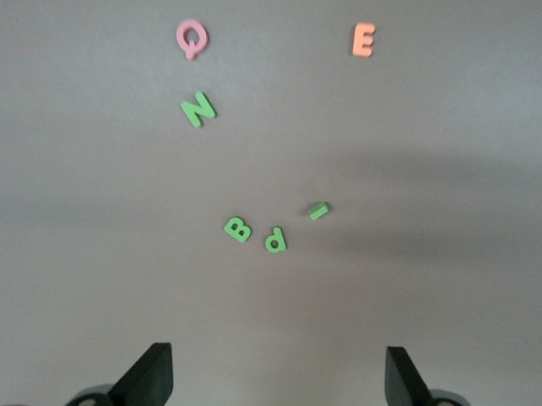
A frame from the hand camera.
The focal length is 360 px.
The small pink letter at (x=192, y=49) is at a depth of 40 centimeters.
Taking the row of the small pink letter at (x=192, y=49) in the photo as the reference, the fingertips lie below it.
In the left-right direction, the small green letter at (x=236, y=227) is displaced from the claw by 8 centimeters to the left.
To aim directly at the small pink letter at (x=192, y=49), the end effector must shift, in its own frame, up.
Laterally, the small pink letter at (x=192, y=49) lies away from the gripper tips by 11 centimeters to the left.
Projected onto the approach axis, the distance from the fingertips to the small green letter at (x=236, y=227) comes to 31 centimeters.
